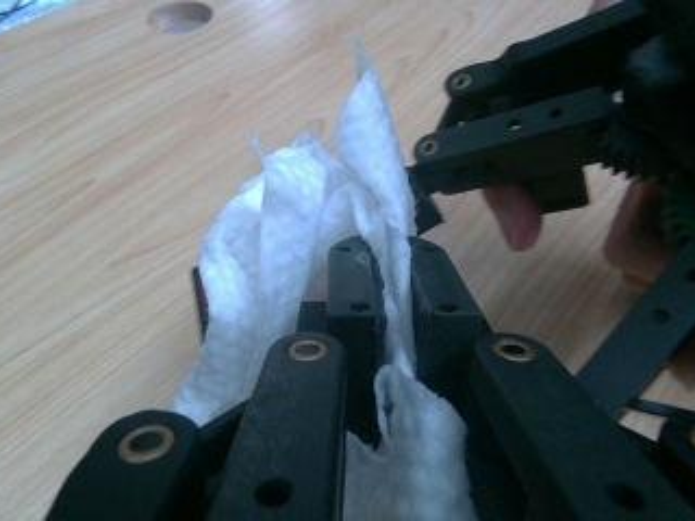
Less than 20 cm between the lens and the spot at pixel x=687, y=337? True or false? True
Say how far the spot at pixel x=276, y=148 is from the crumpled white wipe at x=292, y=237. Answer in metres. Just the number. 0.173
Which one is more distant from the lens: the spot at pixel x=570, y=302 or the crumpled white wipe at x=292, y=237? spot at pixel x=570, y=302
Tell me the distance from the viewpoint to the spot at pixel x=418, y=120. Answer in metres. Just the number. 0.279
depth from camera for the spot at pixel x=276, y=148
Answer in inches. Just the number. 10.4
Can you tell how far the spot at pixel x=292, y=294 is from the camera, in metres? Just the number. 0.100
